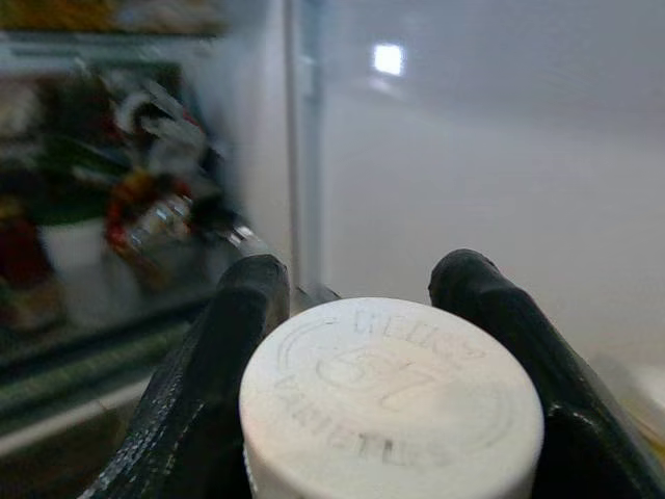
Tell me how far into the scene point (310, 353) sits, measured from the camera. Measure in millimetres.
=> About 60 mm.
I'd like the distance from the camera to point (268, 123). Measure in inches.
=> About 19.5 in.
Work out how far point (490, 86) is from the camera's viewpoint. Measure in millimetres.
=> About 261 mm.
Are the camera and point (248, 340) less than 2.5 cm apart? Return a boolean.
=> False
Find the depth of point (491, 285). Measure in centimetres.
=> About 7.7 cm.
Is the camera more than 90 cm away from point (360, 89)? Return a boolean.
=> False
